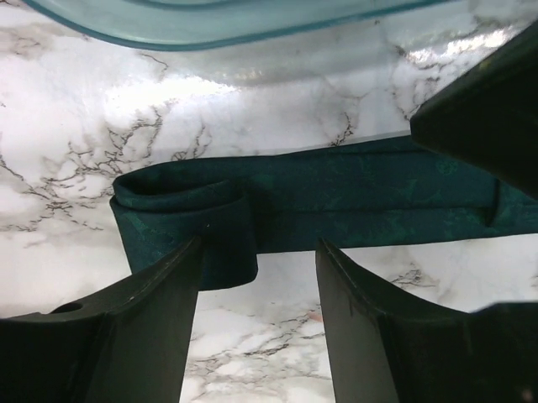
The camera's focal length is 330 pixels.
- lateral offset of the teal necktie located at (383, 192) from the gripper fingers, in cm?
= right by 6.8
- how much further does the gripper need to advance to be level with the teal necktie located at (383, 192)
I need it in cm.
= 3.9
